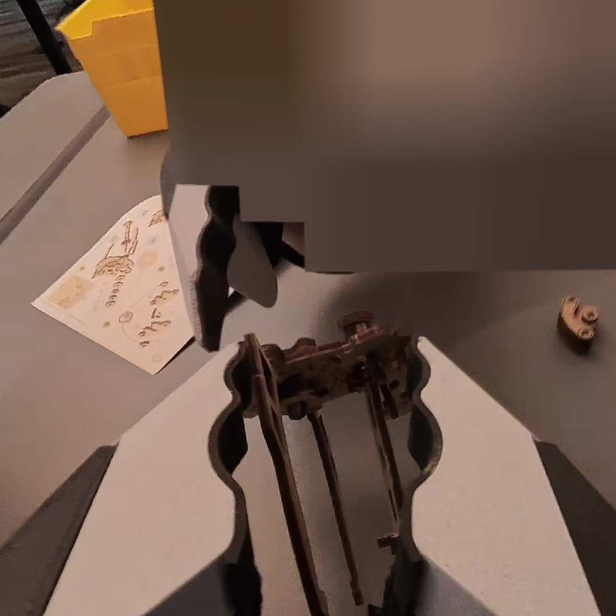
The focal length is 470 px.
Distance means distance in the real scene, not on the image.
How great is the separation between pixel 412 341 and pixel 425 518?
0.066 m

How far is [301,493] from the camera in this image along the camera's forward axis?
20.0 centimetres

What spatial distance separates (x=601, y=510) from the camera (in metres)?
0.071

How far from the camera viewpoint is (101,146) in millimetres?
555

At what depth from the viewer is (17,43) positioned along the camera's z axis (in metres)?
4.559

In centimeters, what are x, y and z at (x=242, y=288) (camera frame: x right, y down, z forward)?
(-2.5, -0.4, 20.2)

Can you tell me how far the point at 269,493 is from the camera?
20.4 centimetres

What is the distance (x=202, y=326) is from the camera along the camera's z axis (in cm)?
15.9

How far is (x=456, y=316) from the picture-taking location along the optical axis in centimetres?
26.4

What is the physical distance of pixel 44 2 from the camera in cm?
524.4

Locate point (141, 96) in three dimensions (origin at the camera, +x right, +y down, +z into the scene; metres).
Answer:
(-0.162, -0.199, 0.527)

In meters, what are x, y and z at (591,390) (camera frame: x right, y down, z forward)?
(0.134, 0.041, 0.210)

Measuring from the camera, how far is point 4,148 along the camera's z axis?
60.8cm
